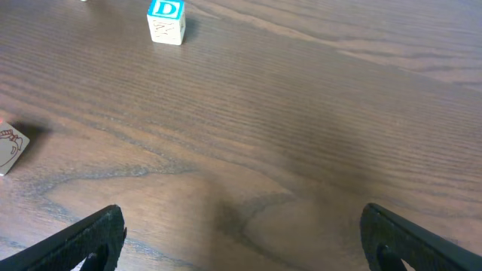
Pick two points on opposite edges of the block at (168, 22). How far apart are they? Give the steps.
True size ≈ 3.3 cm
Edge pixels: (148, 22), (184, 22)
Apparent size = 184 − 148 = 36 px
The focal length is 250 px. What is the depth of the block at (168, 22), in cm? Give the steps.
Distance = focal length × true size ÷ apparent size = 250 × 3.3 ÷ 36 = 22.9 cm
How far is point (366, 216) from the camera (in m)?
0.09
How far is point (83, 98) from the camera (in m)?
0.21
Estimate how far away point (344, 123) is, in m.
0.23
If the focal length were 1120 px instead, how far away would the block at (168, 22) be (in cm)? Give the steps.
Distance = focal length × true size ÷ apparent size = 1120 × 3.3 ÷ 36 = 102.7 cm
